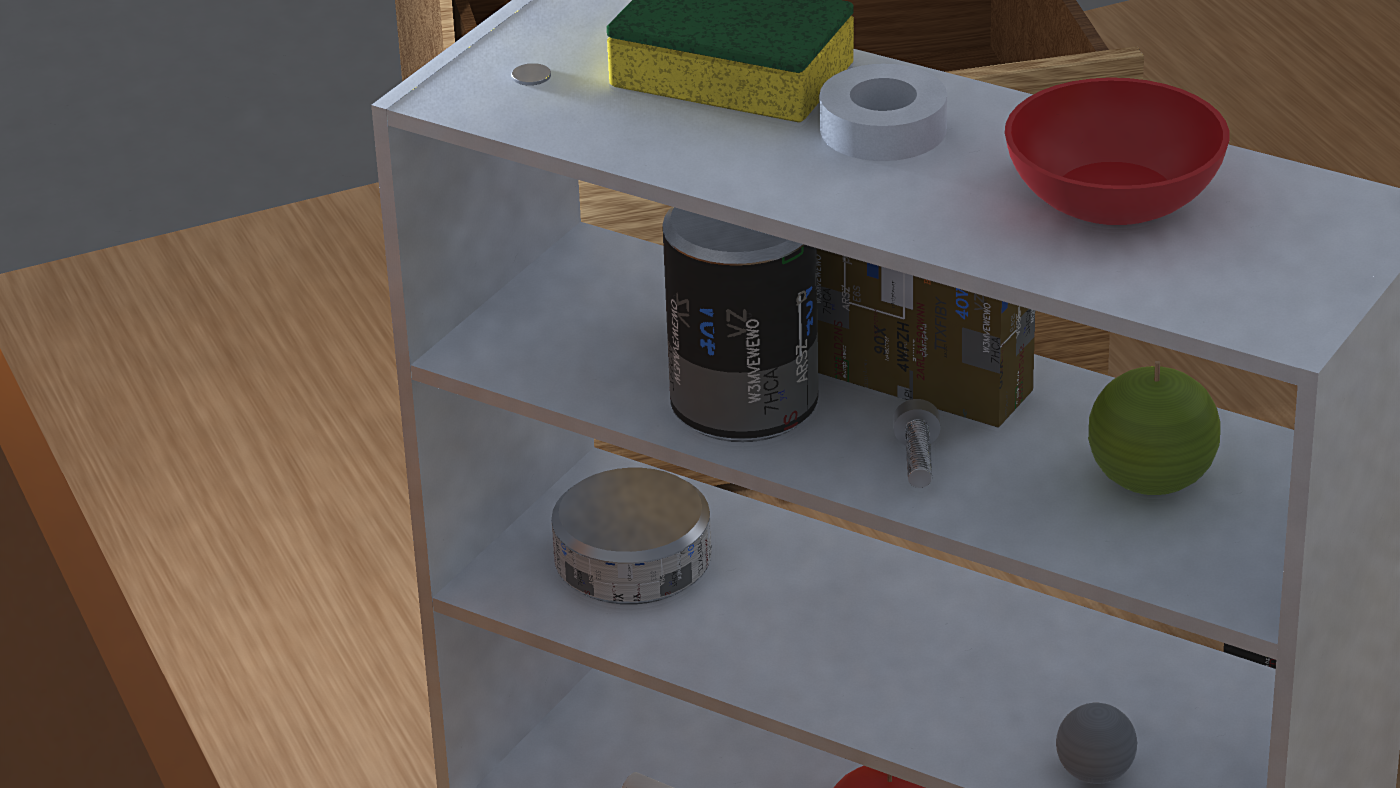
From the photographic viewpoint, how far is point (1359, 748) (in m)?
1.710

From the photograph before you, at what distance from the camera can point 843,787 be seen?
1.861 metres

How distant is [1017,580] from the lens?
6.974ft

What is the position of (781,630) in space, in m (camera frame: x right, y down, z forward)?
(0.043, 0.124, 1.835)

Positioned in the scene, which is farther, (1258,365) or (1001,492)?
(1001,492)

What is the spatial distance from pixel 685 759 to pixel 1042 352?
0.390 meters

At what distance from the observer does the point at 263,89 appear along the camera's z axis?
4414mm

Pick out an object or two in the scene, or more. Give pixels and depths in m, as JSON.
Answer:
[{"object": "can", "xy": [631, 535], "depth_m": 1.850}, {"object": "coin", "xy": [531, 74], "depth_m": 1.721}]

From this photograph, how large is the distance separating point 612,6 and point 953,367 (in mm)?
259

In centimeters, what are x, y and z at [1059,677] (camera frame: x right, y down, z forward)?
(18.5, 14.6, 179.5)

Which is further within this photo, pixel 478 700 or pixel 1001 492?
pixel 478 700

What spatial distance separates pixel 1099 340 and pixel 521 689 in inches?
18.23

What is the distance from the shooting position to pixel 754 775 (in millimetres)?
1968

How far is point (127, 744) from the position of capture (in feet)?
4.758

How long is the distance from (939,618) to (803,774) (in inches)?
6.87

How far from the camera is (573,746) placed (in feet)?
6.544

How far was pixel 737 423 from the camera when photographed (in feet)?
5.600

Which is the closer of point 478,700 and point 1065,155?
point 1065,155
